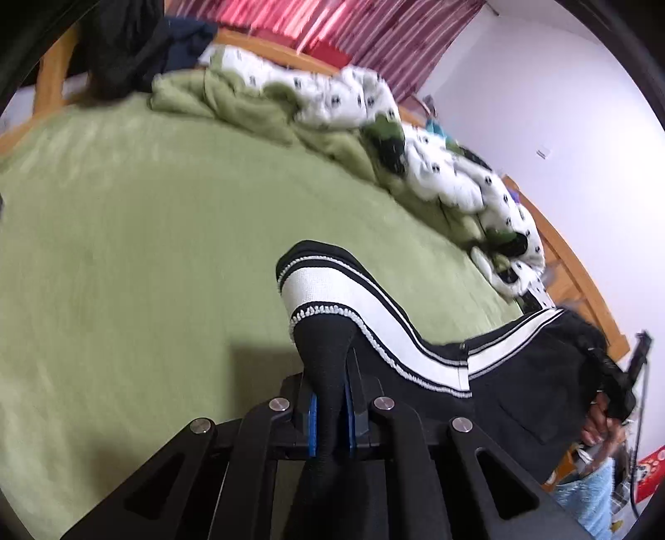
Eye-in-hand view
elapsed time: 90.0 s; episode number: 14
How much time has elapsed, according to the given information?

90.0 s

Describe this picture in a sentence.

A black gripper holds up a black garment with white stripes over a bed with a green sheet, while a hand with another black device is at the garment's other end and a rumpled patterned blanket lies near the wooden bed frame.

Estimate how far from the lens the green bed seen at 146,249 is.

9.0 in

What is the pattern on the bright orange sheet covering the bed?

The sheet on the bed is plain green, not bright orange.

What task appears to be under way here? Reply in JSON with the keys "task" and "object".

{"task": "handling a garment over a bed, possibly to fold it or lay it out", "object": "black garment with white stripes"}

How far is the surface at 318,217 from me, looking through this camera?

17.4 in

